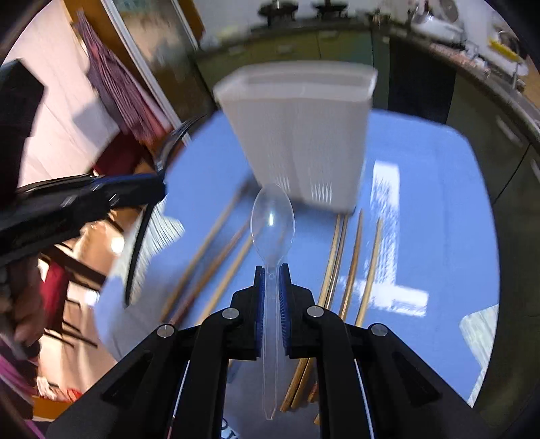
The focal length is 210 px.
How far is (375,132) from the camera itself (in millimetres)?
312

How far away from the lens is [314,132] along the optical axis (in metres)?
0.158

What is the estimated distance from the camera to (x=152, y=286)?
269mm

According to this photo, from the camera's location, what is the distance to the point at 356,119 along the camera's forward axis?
13.5 centimetres

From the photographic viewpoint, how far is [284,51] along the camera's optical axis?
1.075 m

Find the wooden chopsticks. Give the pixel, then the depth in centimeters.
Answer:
(351,267), 21.4 centimeters

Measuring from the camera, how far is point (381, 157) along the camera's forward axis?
0.922 ft

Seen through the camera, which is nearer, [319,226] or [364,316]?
[364,316]

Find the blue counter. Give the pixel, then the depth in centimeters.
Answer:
[432,209], 21.4 centimeters

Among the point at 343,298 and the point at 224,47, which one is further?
the point at 224,47

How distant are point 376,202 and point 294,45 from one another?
1.416m

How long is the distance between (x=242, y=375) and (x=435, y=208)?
0.316m

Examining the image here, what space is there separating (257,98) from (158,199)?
0.112 metres

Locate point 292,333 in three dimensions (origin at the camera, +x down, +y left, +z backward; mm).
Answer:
(43, -9, -72)

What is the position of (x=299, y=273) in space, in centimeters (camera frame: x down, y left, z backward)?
(5.7, -3.5, -22.7)

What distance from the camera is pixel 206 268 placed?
10.26 inches

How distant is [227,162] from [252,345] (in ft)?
1.119

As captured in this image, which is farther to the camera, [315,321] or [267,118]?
[267,118]

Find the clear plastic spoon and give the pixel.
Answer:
[272,223]

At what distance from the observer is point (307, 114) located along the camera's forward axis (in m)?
0.144
